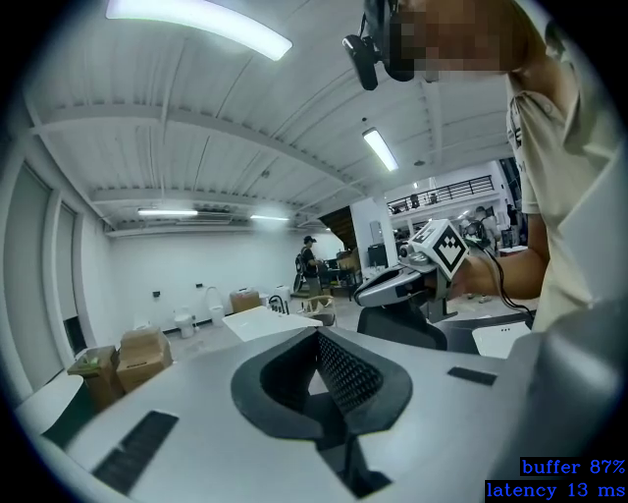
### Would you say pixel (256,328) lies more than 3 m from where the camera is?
Nope

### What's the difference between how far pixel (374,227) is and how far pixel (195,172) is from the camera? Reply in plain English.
Pixel (374,227) is 2.80 m farther back.

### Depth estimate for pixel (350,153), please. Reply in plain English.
Around 2.28 m.

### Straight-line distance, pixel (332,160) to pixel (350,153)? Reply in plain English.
roughly 0.37 m

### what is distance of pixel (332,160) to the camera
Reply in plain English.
About 2.48 m.

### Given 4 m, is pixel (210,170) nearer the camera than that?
Yep

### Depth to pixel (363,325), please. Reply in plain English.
Roughly 0.79 m.

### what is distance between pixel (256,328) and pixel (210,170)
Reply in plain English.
~2.68 m

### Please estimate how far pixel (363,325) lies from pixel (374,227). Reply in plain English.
That's roughly 4.60 m.

